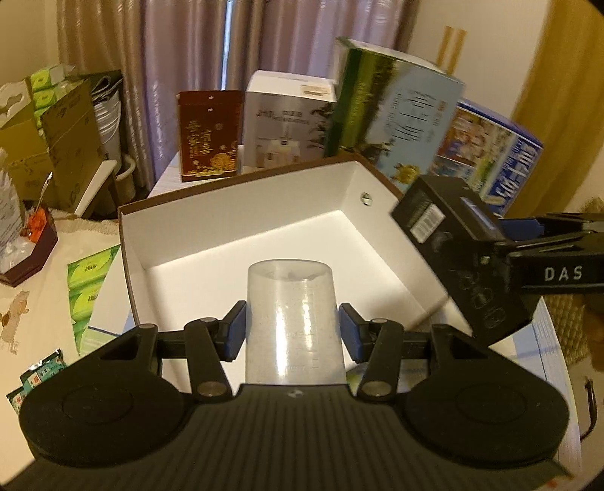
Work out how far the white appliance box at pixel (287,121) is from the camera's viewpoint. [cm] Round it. Approx. 42 cm
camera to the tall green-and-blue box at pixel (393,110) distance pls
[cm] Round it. Approx. 39 cm
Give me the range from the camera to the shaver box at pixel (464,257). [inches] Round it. Approx. 6 in
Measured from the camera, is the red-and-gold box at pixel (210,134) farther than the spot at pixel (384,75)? Yes
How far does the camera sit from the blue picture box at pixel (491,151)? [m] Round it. Approx. 0.45 m
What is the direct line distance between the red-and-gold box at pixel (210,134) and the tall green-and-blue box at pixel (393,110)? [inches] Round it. Approx. 12 in
